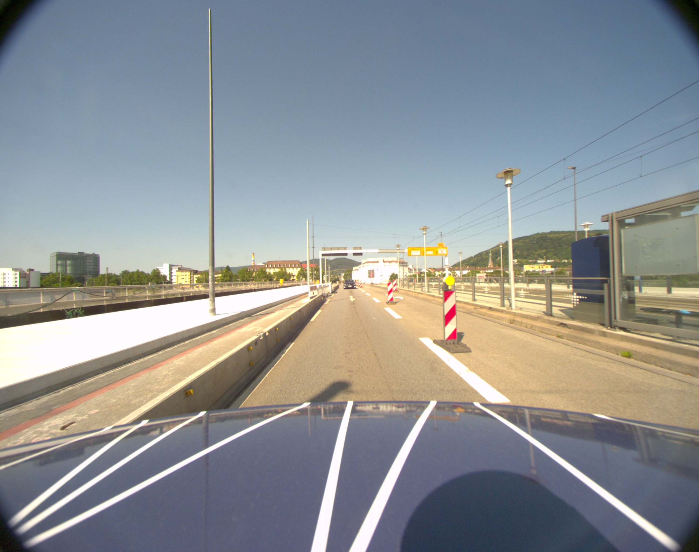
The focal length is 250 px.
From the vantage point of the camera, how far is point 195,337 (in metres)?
7.37

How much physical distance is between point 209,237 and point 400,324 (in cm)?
782

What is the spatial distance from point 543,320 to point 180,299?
59.6 feet

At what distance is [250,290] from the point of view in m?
26.3

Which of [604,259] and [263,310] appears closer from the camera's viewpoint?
[604,259]

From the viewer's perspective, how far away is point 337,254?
55600mm

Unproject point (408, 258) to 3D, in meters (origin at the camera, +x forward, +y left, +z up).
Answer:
(55.30, -12.93, 4.52)

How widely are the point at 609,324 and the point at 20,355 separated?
39.6ft

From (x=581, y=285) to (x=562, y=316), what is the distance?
204cm

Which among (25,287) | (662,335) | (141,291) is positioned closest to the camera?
(662,335)

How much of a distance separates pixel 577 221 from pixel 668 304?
18.6m

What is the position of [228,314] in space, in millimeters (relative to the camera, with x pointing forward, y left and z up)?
(10656, 5327, -1547)

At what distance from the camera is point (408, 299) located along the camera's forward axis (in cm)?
1709

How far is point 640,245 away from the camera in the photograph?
4.33m

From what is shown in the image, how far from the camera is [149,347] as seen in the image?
5745mm

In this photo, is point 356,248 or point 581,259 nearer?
point 581,259

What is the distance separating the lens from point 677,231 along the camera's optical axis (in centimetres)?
382

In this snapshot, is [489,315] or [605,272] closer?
[605,272]

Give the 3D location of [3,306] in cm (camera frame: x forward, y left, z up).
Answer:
(754, 1066, -86)

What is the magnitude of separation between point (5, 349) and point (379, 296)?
17.4 meters

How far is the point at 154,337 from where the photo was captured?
6628 mm

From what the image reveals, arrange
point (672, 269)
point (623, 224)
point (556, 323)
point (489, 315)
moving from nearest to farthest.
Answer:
point (672, 269) < point (623, 224) < point (556, 323) < point (489, 315)

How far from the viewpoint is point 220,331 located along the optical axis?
861cm
